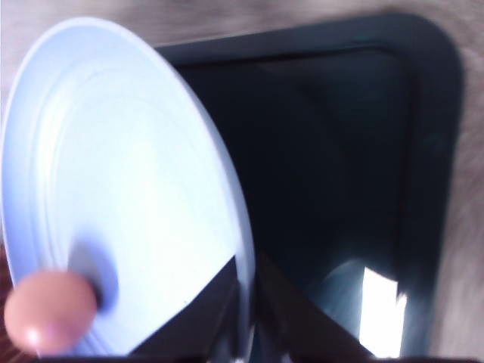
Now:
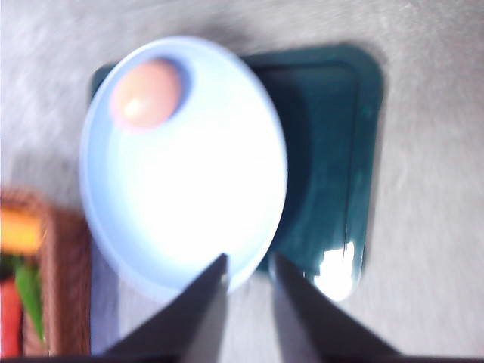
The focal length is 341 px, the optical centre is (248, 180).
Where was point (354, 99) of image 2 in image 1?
[408, 114]
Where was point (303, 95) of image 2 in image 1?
[316, 105]
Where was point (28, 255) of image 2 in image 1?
out of view
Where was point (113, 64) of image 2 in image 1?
hidden
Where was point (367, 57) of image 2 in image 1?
[438, 35]
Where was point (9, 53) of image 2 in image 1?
out of view
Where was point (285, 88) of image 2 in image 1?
[286, 91]
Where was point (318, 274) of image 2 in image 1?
out of view
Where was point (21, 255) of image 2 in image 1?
out of view
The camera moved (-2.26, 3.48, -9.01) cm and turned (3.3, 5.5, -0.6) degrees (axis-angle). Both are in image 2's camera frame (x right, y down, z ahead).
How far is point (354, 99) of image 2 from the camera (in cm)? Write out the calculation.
Match in image 1: (408, 114)
Lens distortion: small
Without the rotation = (408, 114) rotated by (-3.3, -5.5, 0.6) degrees = (369, 138)
Parallax in y = 138 − 99 = 39 px
Pixels from centre = 138 − 180 = -42 px
Depth = (focal length × move down − pixels from centre × move ahead) / parallax = (341 × 3.48 − (-42) × (-9.01)) / 39 = (1186.68 − 378.42) / 39 = 808.26 / 39 = 20.7 cm
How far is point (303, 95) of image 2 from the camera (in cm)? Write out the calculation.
Match in image 1: (316, 105)
Lens distortion: small
Without the rotation = (316, 105) rotated by (-3.3, -5.5, 0.6) degrees = (283, 127)
Parallax in y = 127 − 95 = 32 px
Pixels from centre = 127 − 180 = -53 px
Depth = (focal length × move down − pixels from centre × move ahead) / parallax = (341 × 3.48 − (-53) × (-9.01)) / 32 = (1186.68 − 477.53) / 32 = 709.15 / 32 = 22.2 cm
